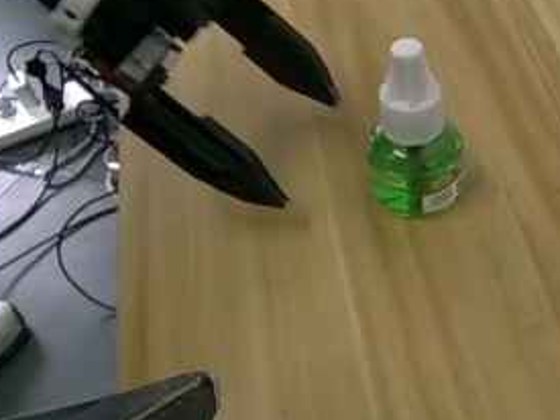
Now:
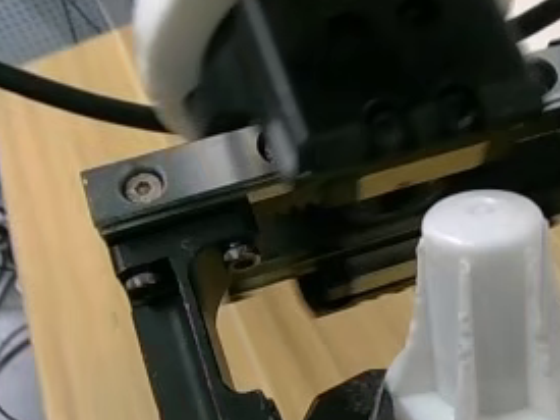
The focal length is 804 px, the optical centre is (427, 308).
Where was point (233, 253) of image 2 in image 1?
moved
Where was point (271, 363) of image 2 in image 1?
[345, 255]
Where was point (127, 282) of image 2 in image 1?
moved
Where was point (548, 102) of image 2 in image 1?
moved
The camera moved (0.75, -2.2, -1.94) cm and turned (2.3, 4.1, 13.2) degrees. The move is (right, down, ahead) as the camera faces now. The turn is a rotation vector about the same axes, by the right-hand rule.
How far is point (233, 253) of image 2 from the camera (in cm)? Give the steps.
Match in image 1: it moved, so can't triangulate
Depth by eye: about 12.5 cm
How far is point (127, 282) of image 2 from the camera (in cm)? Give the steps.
Match in image 1: it moved, so can't triangulate
Depth by eye: about 12.0 cm
